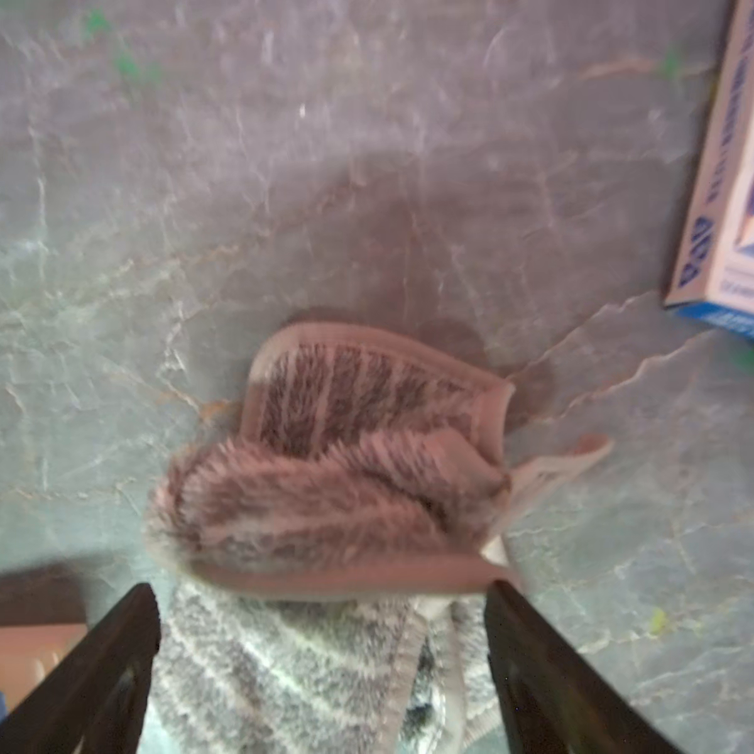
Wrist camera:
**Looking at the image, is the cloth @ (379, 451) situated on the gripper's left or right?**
right

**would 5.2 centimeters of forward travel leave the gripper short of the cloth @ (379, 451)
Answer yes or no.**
no

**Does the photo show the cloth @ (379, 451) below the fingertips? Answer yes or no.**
no

